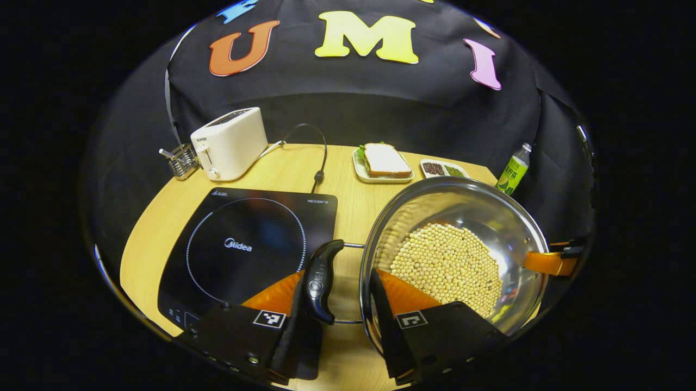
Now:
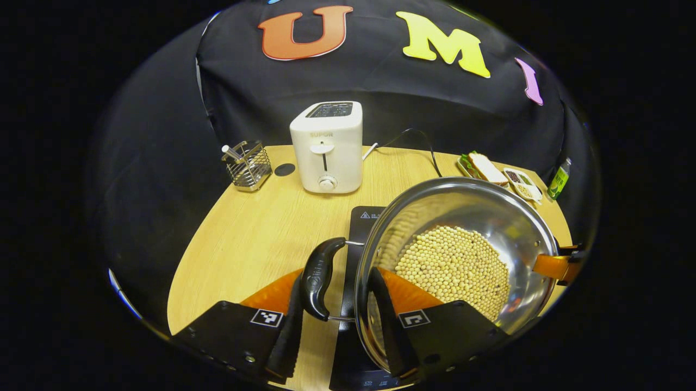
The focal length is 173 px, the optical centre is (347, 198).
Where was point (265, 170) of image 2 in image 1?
[194, 164]
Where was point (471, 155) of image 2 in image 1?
[368, 146]
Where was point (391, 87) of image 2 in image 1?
[301, 89]
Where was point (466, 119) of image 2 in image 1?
[385, 111]
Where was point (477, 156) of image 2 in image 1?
[380, 146]
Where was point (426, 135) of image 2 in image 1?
[339, 130]
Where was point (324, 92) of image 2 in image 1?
[249, 100]
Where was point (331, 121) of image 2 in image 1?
[209, 130]
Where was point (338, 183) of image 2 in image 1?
[221, 173]
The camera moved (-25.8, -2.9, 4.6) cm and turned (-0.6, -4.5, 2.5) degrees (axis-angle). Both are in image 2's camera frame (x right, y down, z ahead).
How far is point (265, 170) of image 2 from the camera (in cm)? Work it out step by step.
In image 1: (194, 164)
Lens distortion: too large to triangulate
Depth ≈ 34.7 cm
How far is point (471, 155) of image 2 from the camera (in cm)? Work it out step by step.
In image 1: (368, 146)
Lens distortion: too large to triangulate
Depth ≈ 37.9 cm
